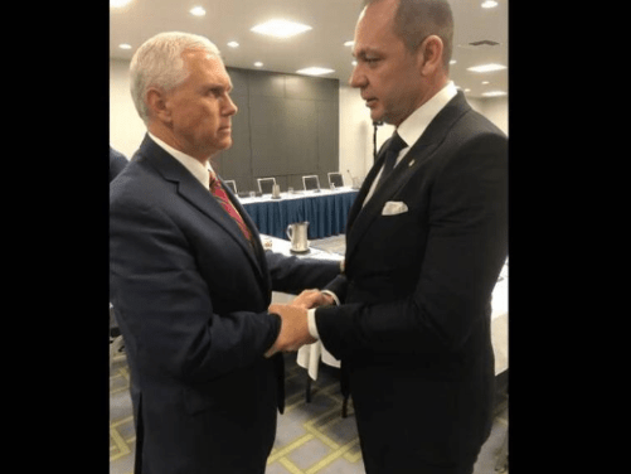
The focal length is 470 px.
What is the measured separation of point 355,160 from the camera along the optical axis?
1351 cm

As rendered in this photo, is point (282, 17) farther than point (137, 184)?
Yes

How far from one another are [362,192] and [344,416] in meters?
1.99

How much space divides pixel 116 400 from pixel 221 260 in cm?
242

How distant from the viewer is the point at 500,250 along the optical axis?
3.14 feet

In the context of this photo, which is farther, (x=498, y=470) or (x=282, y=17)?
(x=282, y=17)

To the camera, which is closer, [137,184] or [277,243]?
[137,184]

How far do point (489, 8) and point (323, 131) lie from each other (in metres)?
6.67

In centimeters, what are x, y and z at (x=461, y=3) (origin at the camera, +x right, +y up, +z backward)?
(168, 270, -561)

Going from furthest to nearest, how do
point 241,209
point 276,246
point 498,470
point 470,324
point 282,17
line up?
1. point 282,17
2. point 276,246
3. point 498,470
4. point 241,209
5. point 470,324

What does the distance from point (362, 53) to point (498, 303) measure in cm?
179

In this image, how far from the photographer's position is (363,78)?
108cm

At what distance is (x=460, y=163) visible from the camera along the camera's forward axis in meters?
0.93

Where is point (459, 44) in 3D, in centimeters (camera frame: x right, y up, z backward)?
(235, 316, -799)

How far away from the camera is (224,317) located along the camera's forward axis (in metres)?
1.06

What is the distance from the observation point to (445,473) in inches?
43.6

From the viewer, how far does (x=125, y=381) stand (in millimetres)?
3225

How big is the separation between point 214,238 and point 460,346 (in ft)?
1.90

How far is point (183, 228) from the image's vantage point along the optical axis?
102 cm

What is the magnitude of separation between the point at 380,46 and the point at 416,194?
0.33 metres

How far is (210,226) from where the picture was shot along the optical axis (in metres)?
1.07

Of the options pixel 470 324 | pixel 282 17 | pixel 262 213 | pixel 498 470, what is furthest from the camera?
pixel 262 213

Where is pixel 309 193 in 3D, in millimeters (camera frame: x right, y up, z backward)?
(-119, 803, -8785)
